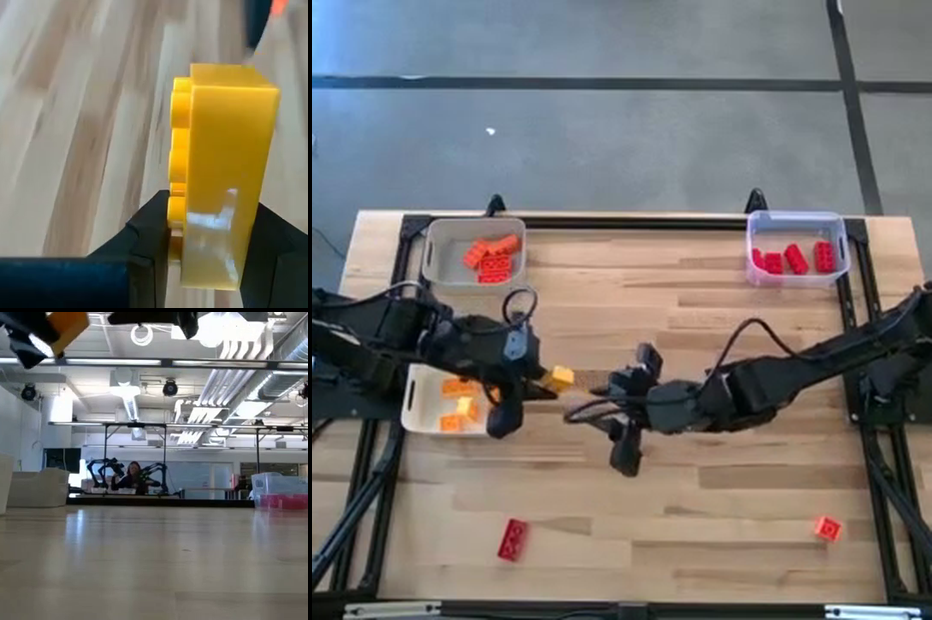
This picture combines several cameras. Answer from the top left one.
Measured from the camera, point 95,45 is 399 mm away.
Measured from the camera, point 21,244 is 281 mm away.
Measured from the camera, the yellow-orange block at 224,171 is 72 mm away.
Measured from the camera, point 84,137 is 337 mm away.
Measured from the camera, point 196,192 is 75 mm away.
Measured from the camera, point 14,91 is 351 mm away.
